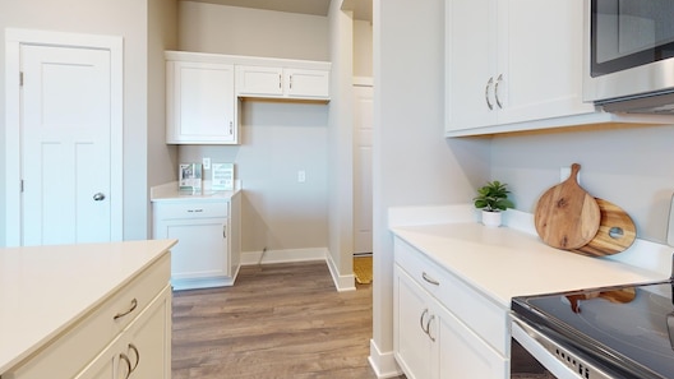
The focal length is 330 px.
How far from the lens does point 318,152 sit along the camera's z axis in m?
3.98

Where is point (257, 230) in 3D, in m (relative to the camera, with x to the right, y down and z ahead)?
(-0.94, 0.49, 3.90)

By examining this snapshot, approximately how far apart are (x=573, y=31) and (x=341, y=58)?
7.45ft

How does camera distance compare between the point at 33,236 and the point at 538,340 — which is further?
the point at 33,236

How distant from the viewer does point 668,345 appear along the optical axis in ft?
2.03

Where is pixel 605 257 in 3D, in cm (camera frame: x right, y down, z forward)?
(101, 26, 120)

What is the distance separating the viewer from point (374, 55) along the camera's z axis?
6.07 ft

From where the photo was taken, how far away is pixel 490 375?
0.93 meters

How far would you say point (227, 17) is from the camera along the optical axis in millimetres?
3769

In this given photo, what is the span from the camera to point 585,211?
127cm

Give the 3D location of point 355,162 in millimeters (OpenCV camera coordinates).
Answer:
(236, -325, 4052)

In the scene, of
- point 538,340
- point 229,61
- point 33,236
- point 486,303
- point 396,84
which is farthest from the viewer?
point 229,61

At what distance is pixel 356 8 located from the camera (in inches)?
145

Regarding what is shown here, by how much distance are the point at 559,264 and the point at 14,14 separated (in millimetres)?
4007

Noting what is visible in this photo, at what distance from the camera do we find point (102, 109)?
2.74 m

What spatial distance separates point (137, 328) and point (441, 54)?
1900mm

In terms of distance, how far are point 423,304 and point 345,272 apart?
1.73 meters

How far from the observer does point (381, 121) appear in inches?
69.1

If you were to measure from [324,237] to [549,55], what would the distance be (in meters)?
3.23

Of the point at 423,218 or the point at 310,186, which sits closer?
the point at 423,218

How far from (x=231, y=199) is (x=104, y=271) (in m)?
2.06

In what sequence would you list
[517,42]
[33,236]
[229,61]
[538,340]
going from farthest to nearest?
[229,61], [33,236], [517,42], [538,340]
